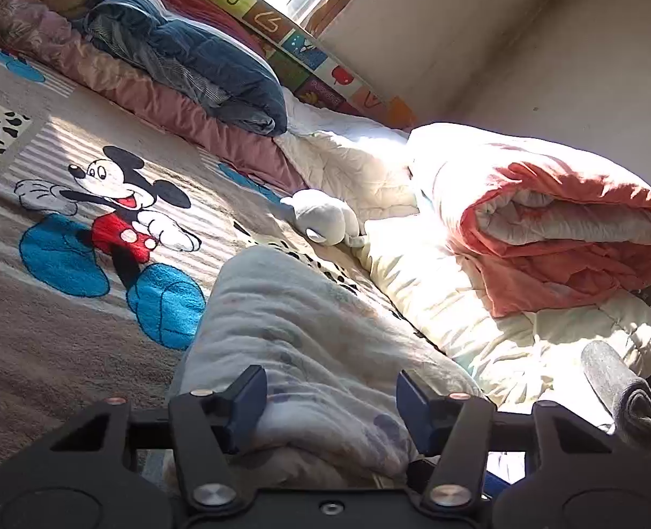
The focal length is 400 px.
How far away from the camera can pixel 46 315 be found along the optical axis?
0.704ft

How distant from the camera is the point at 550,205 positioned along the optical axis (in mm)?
652

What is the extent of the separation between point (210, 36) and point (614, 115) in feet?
4.32

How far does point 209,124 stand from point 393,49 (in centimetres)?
90.5

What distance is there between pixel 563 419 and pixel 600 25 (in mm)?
1903

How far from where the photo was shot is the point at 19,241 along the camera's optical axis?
24.2 cm

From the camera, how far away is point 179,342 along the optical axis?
11.38 inches

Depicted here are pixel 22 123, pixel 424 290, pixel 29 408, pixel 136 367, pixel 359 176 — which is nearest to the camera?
pixel 29 408

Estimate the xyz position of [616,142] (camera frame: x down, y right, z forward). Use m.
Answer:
(-0.431, 0.984, 1.050)

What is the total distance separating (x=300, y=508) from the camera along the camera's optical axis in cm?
5.6

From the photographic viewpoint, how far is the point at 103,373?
0.21 meters

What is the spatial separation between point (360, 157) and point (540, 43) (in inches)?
46.84

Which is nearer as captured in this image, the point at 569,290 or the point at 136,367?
the point at 136,367

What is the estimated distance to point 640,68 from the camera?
1.02 metres

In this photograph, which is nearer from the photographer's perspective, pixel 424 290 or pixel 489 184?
pixel 489 184

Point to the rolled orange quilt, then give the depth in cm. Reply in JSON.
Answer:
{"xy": [561, 230], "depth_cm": 63.7}

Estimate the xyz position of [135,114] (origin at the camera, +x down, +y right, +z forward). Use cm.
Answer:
(-30.0, -37.5, 69.0)

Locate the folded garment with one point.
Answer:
(309,348)

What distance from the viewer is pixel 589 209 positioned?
0.64 metres
